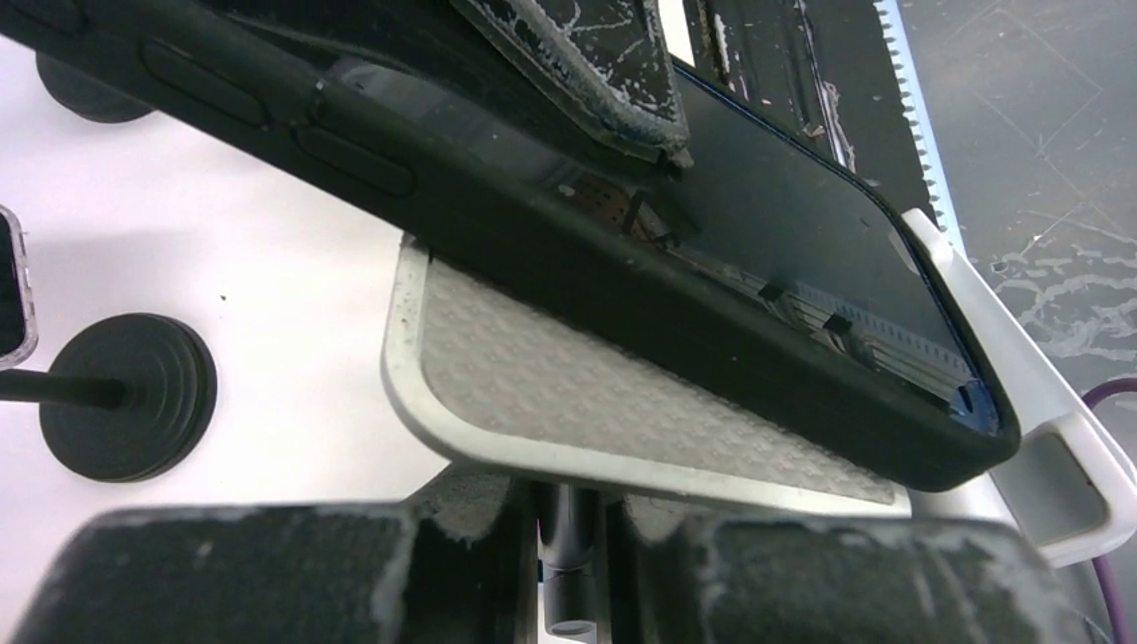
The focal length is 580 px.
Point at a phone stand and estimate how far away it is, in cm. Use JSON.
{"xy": [124, 392], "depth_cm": 37.2}
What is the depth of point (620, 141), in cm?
7.6
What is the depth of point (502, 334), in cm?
6.7
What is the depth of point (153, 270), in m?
0.405
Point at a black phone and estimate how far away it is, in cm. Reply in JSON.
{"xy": [18, 311], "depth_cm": 24.0}
